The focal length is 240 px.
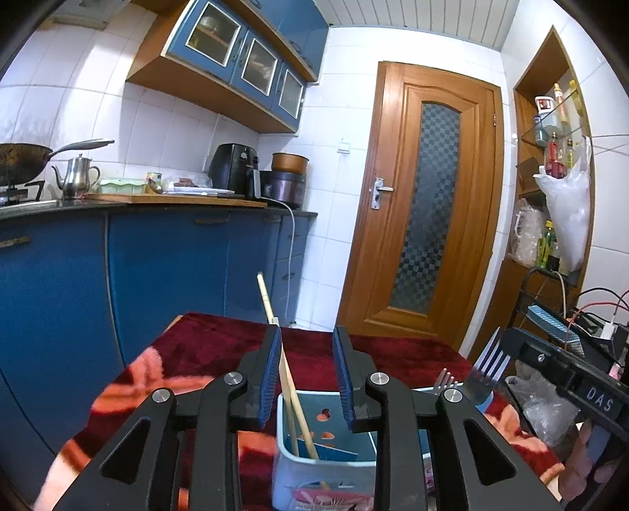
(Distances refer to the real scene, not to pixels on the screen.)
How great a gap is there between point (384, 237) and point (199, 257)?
3.234 ft

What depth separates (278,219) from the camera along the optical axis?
44.75 inches

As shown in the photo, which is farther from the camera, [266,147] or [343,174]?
[266,147]

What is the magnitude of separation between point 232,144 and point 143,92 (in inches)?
21.19

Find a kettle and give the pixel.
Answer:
(77, 181)

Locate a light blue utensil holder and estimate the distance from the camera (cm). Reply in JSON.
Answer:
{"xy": [326, 463], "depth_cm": 9.7}

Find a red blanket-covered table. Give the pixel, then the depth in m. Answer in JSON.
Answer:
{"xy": [205, 353], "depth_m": 0.312}

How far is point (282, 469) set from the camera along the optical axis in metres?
0.106

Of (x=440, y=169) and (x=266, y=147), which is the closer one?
(x=440, y=169)

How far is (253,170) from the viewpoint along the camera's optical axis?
105.9 centimetres

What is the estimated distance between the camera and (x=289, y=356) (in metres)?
0.353

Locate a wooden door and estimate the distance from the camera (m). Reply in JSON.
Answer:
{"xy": [428, 219], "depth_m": 1.236}

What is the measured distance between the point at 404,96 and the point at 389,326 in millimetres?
1414

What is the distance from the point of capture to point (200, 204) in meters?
0.658

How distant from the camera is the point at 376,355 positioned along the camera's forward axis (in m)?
0.392

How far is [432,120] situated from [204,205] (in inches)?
51.85

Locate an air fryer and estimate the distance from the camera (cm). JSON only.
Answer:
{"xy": [232, 165], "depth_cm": 101.1}

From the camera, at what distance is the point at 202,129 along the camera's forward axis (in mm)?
1071

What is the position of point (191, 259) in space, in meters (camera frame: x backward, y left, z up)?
(-0.687, 0.363, 0.030)

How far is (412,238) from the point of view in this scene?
1281 mm

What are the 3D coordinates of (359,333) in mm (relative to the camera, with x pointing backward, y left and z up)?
(-1456, -311, -402)

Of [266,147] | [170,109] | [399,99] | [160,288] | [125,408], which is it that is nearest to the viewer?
[125,408]
